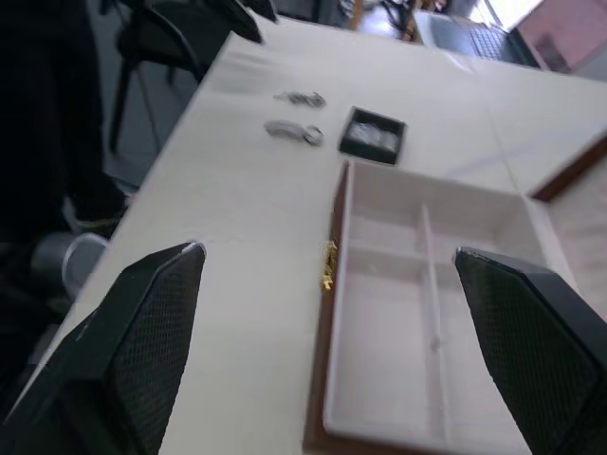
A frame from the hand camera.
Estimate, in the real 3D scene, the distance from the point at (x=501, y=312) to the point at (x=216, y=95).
44.6 centimeters

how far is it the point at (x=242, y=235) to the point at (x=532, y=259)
24.5 centimeters

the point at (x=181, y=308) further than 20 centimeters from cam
no

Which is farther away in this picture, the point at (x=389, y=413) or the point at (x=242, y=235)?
the point at (x=242, y=235)

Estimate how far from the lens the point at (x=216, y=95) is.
45.9 centimeters

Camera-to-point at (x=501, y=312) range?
8.1 centimeters

